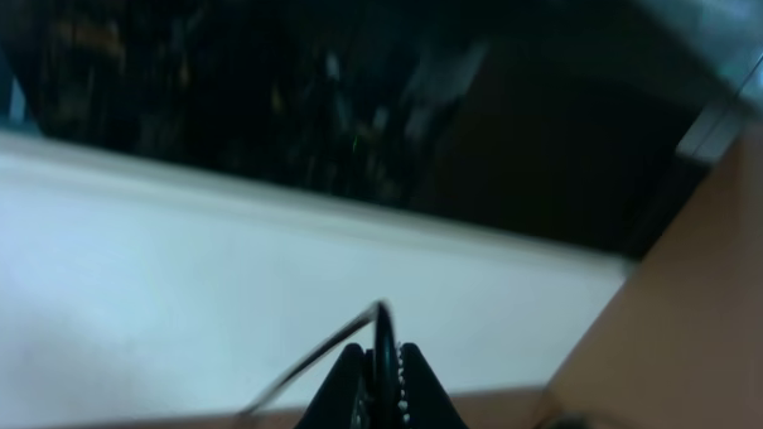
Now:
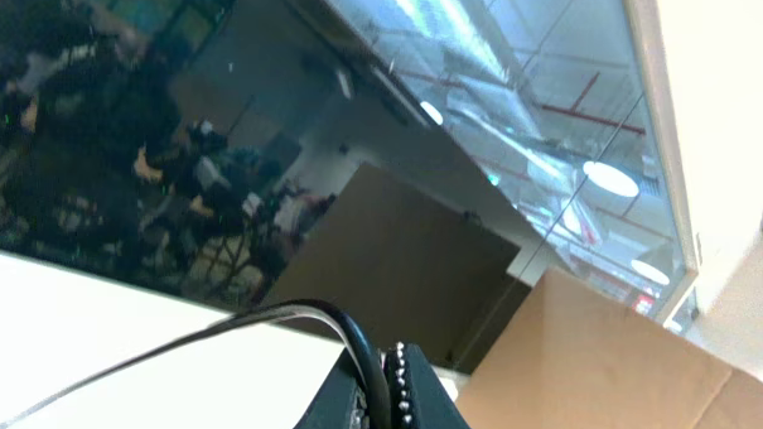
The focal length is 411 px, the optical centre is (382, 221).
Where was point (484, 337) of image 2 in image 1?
[656, 228]
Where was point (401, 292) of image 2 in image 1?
[550, 189]
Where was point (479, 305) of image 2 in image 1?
[646, 194]
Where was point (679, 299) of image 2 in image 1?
out of view
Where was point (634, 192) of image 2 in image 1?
out of view
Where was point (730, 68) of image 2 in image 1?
out of view
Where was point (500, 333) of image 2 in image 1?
[675, 222]
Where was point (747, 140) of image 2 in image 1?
out of view
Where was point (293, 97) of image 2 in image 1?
out of view
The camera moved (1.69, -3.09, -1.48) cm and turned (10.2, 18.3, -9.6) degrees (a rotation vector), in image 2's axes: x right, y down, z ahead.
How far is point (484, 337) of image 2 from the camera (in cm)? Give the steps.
Match in image 1: (656, 228)
Lens distortion: small
Without the rotation = (656, 228) rotated by (-10.2, -18.3, 9.6) degrees = (490, 327)
Disparity in y = 327 - 337 = -10 px
Pixels from centre = 327 - 221 = 106 px
Depth = (focal length × move down - pixels from centre × move ahead) / disparity = (411 × (-3.09) - 106 × (-1.48)) / (-10) = (-1269.99 - (-156.88)) / (-10) = -1113.11 / (-10) = 111.3 cm
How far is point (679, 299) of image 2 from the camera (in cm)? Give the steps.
Match in image 1: out of view, so can't triangulate
Estimated depth ≈ 233.9 cm
